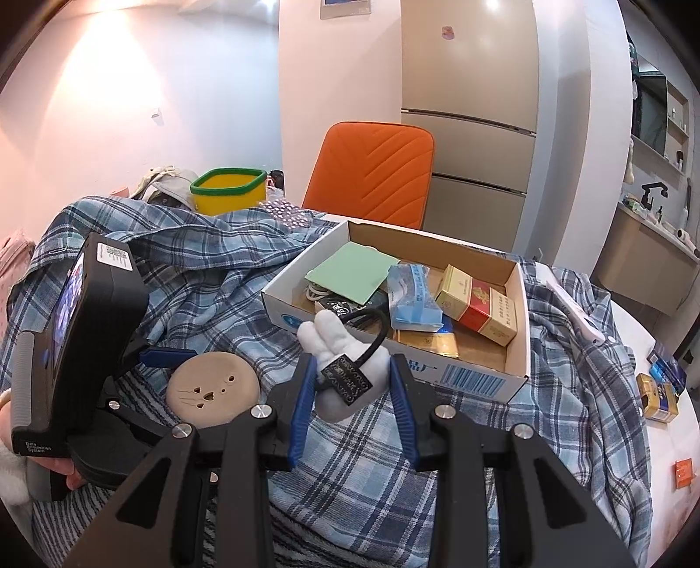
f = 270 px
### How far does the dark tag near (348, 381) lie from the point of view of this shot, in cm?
10.1 cm.

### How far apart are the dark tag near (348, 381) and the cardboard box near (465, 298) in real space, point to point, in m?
0.172 m.

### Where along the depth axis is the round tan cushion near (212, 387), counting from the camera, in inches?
7.2 in.

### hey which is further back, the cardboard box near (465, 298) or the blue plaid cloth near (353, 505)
The cardboard box.

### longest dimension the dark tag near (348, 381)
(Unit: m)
0.018 m.

